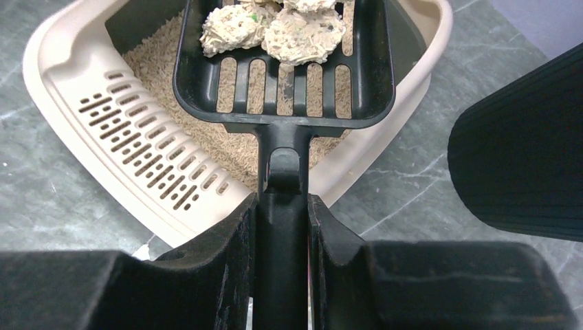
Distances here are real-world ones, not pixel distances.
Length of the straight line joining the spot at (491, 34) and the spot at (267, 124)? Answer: ~18.7 inches.
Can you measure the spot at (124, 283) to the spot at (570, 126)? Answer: ~12.5 inches.
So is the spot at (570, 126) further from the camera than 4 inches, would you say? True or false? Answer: True.
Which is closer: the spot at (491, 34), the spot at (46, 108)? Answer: The spot at (46, 108).
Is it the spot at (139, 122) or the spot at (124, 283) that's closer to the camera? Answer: The spot at (124, 283).
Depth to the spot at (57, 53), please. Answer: ~8.9 inches.
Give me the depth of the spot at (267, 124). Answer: ~5.1 inches.
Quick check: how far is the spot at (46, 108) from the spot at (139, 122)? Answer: ~2.7 inches.
